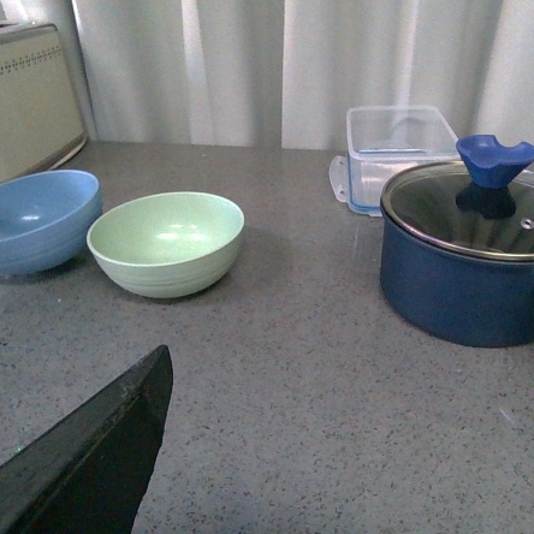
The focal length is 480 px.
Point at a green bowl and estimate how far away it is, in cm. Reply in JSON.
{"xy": [165, 244], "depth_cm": 48.3}
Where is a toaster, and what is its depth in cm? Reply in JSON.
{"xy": [4, 88], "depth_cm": 58.2}
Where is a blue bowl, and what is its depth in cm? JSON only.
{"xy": [36, 215], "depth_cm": 50.2}
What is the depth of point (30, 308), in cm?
41.5
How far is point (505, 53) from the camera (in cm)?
66.7
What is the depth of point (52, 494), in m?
0.062
